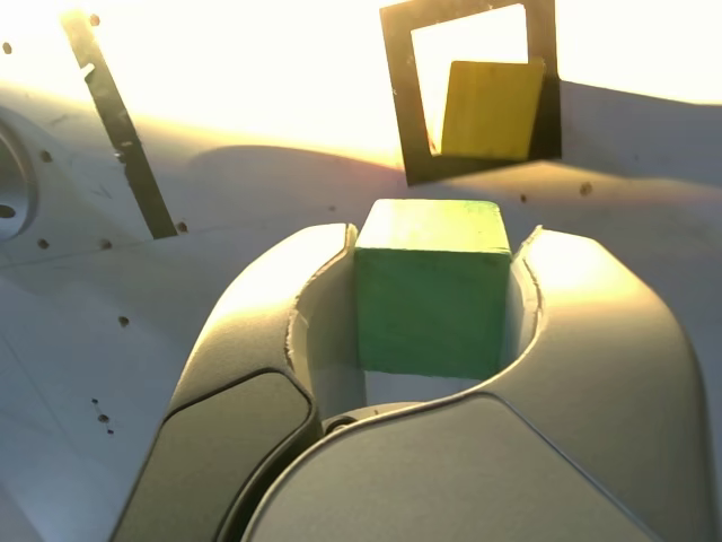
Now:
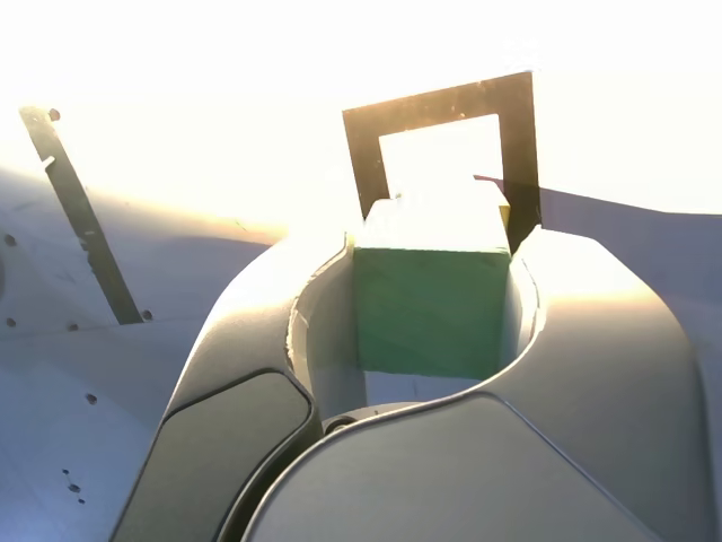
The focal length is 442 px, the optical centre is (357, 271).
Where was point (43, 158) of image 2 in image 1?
[82, 66]
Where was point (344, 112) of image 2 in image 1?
[381, 9]
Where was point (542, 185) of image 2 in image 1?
[562, 79]
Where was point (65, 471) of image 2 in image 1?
[95, 400]
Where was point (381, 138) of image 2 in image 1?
[414, 32]
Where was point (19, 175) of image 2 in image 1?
[56, 87]
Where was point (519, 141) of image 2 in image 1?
[542, 32]
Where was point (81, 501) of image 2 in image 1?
[110, 432]
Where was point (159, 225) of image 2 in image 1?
[197, 132]
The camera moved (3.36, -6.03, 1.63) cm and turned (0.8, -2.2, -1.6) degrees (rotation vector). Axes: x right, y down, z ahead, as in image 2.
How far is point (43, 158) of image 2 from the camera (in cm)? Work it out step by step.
Same point in image 1: (82, 66)
Lens distortion: small
With the camera's turn undone = (82, 66) rotated by (-0.8, 2.2, 1.6) degrees = (112, 71)
Disparity in y = 71 - 158 = -87 px
Pixels from centre = 71 - 271 = -200 px
Depth = (focal length * move down - pixels from centre * move ahead) / disparity = (442 * (-6.03) - (-200) * 1.63) / (-87) = (-2665.26 - (-326)) / (-87) = -2339.26 / (-87) = 26.9 cm
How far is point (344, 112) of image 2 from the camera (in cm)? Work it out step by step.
Same point in image 1: (381, 9)
Lens distortion: small
With the camera's turn undone = (381, 9) rotated by (-0.8, 2.2, 1.6) degrees = (405, 17)
Disparity in y = 17 - 112 = -95 px
Pixels from centre = 17 - 271 = -254 px
Depth = (focal length * move down - pixels from centre * move ahead) / disparity = (442 * (-6.03) - (-254) * 1.63) / (-95) = (-2665.26 - (-414.02)) / (-95) = -2251.24 / (-95) = 23.7 cm
